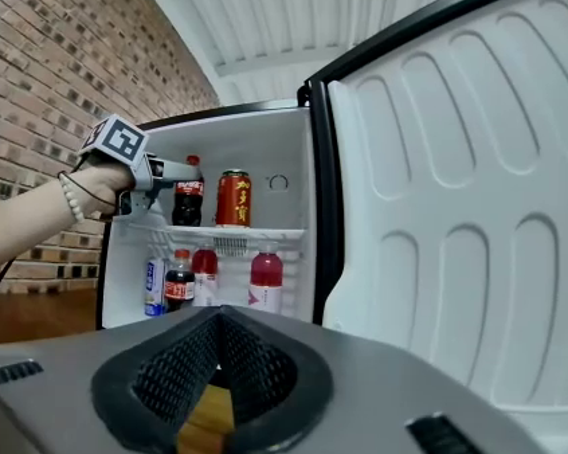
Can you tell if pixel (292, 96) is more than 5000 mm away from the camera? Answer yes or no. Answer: no
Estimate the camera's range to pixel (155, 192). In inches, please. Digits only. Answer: 11.4
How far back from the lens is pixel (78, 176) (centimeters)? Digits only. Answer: 17.1
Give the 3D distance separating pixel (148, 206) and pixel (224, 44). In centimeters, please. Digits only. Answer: 201.9
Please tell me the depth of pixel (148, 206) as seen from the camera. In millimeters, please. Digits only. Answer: 277
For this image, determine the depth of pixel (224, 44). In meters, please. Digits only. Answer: 1.408
